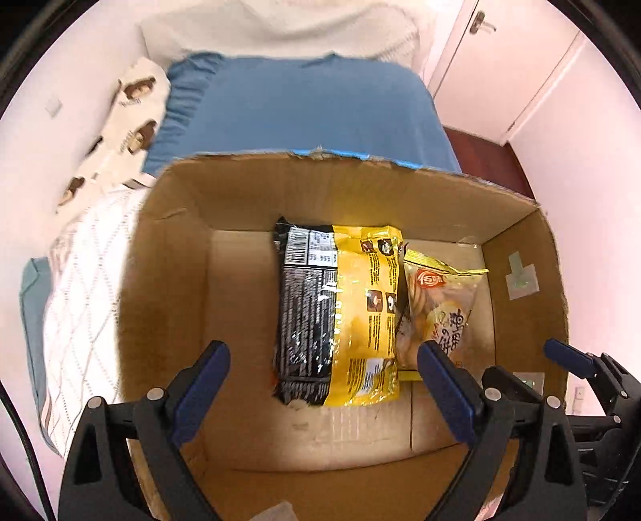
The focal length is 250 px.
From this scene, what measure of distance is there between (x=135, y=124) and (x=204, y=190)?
94.4 centimetres

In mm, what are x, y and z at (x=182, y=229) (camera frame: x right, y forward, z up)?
(-97, 154, 29)

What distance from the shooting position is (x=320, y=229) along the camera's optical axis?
20.8 centimetres

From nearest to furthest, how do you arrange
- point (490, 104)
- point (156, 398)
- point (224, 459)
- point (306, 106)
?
point (156, 398) → point (224, 459) → point (306, 106) → point (490, 104)

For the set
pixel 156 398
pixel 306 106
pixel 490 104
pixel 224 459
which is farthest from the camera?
pixel 490 104

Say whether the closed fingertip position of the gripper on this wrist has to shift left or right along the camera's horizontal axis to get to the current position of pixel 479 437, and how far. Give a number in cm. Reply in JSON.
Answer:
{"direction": "right", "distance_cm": 4.8}

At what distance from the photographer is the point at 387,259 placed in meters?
0.203

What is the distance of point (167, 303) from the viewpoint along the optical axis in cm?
13.7

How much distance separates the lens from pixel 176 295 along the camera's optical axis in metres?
0.149

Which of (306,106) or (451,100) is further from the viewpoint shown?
(451,100)

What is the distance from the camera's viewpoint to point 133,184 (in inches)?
10.76

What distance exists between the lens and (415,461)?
6.55 inches

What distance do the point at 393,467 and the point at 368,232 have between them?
219 mm

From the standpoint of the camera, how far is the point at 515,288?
207mm

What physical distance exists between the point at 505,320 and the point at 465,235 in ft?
0.358

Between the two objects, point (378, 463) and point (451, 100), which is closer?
point (378, 463)

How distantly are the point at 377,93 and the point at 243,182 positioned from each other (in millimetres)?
984

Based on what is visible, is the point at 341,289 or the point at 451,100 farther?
the point at 451,100

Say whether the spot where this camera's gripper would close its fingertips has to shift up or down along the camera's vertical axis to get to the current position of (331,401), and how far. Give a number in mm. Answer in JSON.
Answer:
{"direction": "down", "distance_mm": 66}

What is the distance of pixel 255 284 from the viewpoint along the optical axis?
8.08 inches

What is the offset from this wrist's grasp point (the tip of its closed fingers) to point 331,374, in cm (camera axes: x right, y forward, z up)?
(0.9, 4.0, -4.2)

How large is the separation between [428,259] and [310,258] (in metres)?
0.101

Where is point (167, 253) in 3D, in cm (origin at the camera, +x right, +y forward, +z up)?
(-9.9, 13.8, 1.1)

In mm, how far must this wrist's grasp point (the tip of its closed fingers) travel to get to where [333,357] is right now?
52

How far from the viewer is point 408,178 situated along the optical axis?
0.154 m

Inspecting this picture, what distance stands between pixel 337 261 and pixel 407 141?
769 millimetres

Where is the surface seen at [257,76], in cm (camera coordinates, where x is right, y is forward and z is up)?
(-27.2, 80.2, 84.1)
